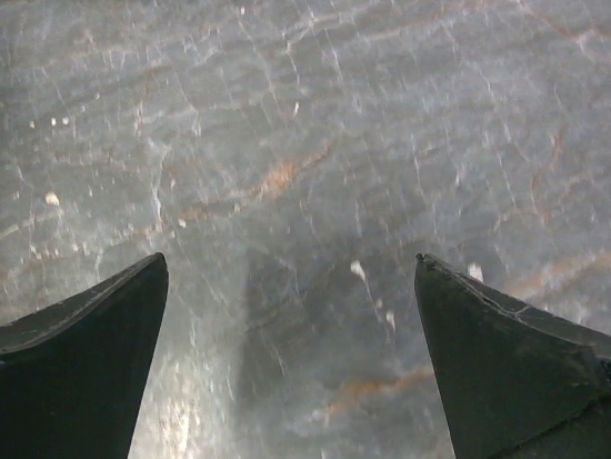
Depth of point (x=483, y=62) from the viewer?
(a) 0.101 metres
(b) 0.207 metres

b

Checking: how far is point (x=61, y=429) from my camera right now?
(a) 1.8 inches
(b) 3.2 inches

b

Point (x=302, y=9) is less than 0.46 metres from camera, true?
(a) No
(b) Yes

b

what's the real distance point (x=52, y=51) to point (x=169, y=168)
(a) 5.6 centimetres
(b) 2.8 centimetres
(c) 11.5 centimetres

c

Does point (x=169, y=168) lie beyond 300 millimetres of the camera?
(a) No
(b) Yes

a

